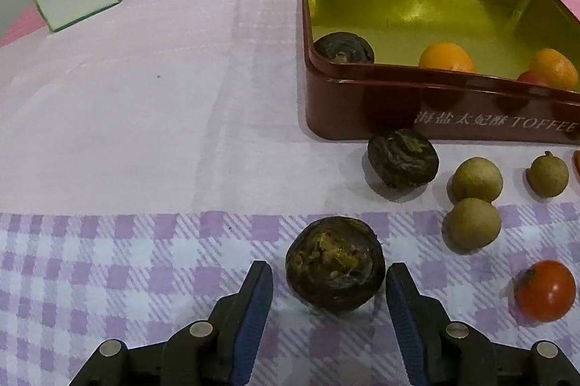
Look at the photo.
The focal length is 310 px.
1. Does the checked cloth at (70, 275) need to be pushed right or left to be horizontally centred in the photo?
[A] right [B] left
[A] right
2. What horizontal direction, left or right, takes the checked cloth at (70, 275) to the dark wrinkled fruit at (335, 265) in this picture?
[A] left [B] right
[B] right
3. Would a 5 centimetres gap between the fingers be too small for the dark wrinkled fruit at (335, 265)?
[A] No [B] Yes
[A] No
